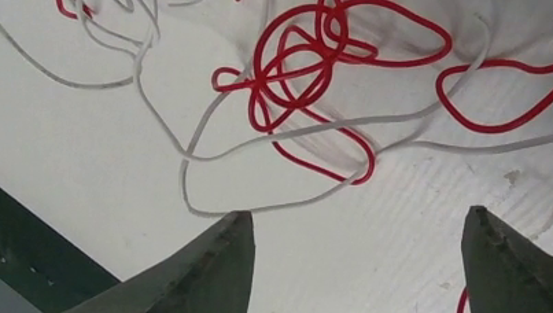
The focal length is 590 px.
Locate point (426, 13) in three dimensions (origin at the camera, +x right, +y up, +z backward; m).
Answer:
(0.040, 0.039, -0.154)

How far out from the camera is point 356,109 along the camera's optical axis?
18.8 centimetres

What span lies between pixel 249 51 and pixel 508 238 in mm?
117

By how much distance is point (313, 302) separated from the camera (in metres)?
0.265

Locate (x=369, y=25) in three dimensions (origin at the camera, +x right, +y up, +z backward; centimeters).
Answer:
(2.7, 3.8, -16.7)

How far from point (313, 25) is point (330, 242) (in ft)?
0.305

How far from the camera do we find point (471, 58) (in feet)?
0.506

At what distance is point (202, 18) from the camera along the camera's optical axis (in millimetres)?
203

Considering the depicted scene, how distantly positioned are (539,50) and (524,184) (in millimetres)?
44

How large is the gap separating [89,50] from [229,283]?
0.161 meters

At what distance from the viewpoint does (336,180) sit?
212 millimetres

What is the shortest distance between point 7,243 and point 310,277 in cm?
26.5

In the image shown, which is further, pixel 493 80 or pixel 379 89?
pixel 379 89

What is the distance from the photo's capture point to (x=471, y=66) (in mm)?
154

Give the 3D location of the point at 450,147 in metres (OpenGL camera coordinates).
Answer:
(0.053, 0.003, -0.175)

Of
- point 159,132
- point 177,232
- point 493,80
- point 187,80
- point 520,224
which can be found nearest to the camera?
point 493,80

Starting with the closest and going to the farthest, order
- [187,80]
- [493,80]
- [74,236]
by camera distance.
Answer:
[493,80]
[187,80]
[74,236]

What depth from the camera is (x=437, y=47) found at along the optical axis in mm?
159

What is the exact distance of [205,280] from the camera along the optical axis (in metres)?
0.101

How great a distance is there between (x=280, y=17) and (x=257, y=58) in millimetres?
20

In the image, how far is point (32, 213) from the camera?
1.248 feet
